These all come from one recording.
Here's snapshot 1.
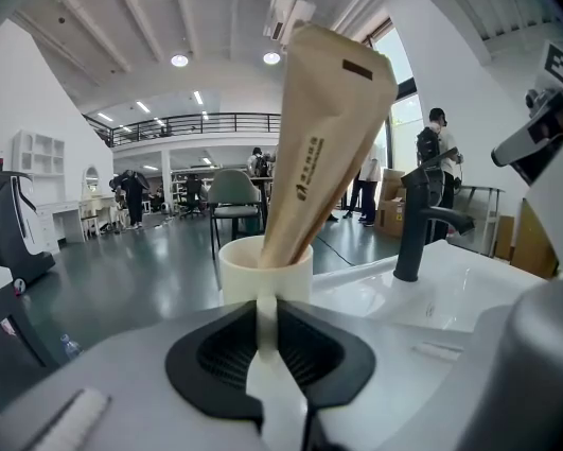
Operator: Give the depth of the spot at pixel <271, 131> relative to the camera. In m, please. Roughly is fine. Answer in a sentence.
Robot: Seen from the camera, the spot at pixel <271, 131> lies at a depth of 5.8 m.
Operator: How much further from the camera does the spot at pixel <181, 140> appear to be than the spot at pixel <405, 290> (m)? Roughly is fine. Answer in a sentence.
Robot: The additional distance from the camera to the spot at pixel <181, 140>, beyond the spot at pixel <405, 290>, is 4.5 m.
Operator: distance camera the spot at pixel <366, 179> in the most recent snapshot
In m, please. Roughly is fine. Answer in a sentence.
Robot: The range from the camera to the spot at pixel <366, 179> in the most recent snapshot is 2.7 m.
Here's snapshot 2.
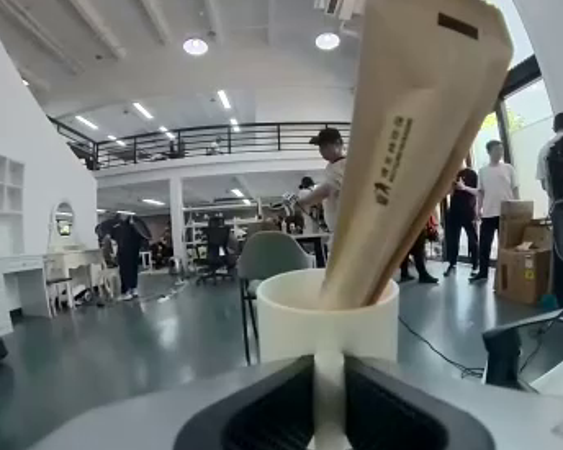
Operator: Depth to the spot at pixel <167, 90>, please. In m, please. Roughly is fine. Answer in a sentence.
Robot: The distance between the lens and the spot at pixel <167, 90> is 6.5 m.
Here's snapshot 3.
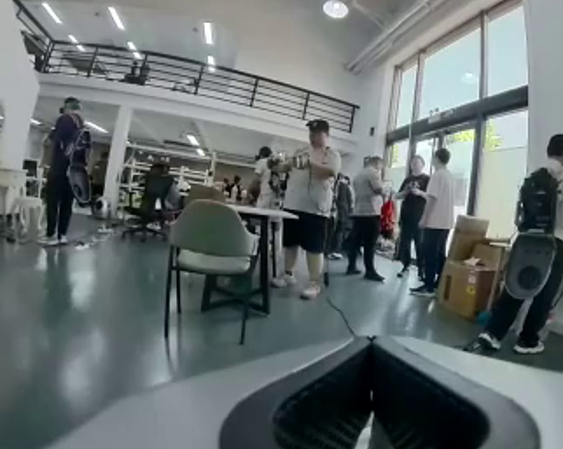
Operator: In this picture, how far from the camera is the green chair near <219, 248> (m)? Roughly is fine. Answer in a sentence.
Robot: From the viewpoint of this photo, the green chair near <219, 248> is 1.4 m away.
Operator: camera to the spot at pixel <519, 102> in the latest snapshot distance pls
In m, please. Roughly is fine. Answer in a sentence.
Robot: The image puts the spot at pixel <519, 102> in the latest snapshot at a depth of 2.3 m.
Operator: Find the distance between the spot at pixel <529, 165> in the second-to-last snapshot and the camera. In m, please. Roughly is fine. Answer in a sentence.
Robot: The camera sees the spot at pixel <529, 165> in the second-to-last snapshot at a depth of 2.2 m.
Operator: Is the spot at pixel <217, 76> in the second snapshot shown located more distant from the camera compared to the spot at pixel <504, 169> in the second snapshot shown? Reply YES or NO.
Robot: YES
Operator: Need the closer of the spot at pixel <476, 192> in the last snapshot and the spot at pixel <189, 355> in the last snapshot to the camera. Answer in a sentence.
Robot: In the comparison between the spot at pixel <476, 192> in the last snapshot and the spot at pixel <189, 355> in the last snapshot, the closer to the camera is the spot at pixel <189, 355> in the last snapshot.
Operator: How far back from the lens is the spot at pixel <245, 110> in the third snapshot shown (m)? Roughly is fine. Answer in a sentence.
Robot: From the lens, the spot at pixel <245, 110> in the third snapshot shown is about 5.9 m away.
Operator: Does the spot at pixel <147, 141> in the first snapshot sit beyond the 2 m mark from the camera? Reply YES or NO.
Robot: YES
